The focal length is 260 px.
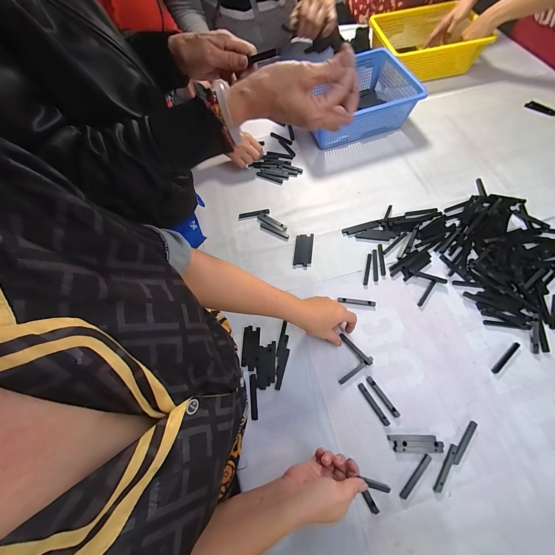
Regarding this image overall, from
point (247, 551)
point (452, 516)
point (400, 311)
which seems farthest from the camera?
point (400, 311)

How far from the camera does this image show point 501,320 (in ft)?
1.663

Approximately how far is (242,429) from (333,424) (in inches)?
6.14

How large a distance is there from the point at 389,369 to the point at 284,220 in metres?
0.398

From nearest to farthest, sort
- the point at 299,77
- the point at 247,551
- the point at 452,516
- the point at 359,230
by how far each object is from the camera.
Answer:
1. the point at 299,77
2. the point at 247,551
3. the point at 452,516
4. the point at 359,230

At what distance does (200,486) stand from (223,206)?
581mm

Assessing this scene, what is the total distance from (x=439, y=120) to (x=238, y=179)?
24.43 inches

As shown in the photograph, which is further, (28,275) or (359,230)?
(359,230)

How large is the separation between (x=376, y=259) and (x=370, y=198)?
180 mm

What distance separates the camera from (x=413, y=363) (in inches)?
19.35

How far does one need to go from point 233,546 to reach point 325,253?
499mm

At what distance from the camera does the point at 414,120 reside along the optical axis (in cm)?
76.2

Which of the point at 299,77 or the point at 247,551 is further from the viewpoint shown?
the point at 247,551

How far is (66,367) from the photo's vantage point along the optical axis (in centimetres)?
16.3

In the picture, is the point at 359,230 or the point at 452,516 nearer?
the point at 452,516

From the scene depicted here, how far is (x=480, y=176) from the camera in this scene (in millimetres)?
676

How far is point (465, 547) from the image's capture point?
0.378m

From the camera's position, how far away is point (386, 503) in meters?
0.403

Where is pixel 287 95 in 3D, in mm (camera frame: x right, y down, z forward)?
(10, -185, 265)

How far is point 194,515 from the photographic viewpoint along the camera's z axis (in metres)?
0.204

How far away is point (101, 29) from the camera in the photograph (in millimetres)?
321

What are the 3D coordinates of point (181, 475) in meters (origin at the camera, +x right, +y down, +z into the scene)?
(-0.075, 0.153, 0.202)

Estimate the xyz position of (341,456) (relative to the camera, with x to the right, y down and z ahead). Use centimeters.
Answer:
(9.3, 26.2, 38.2)
